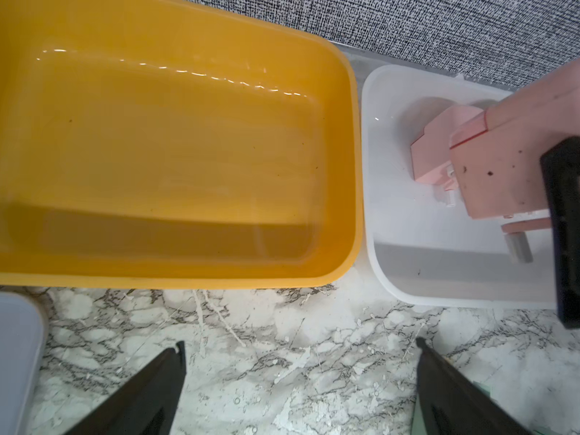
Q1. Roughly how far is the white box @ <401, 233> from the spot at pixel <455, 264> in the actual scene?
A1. About 0.085 m

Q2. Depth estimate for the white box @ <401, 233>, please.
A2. About 0.305 m

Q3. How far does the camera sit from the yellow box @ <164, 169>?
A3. About 0.259 m

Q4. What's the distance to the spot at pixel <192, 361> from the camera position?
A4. About 0.233 m

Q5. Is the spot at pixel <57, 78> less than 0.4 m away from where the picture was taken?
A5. Yes

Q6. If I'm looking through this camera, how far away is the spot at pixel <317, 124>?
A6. About 0.312 m

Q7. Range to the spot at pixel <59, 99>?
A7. About 0.249 m

